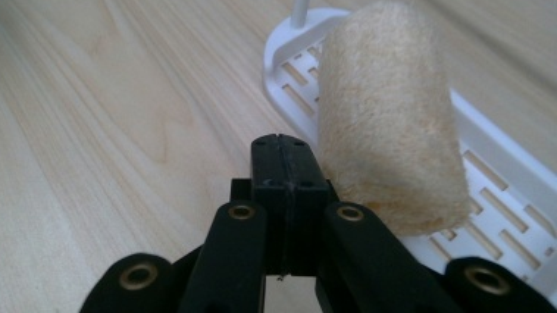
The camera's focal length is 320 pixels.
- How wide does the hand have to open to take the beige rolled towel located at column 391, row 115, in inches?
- Looks like 1.8 inches.
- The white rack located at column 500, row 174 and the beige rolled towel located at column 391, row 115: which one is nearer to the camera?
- Going with the beige rolled towel.
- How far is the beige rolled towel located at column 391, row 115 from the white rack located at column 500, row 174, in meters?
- They're about 0.079 meters apart.
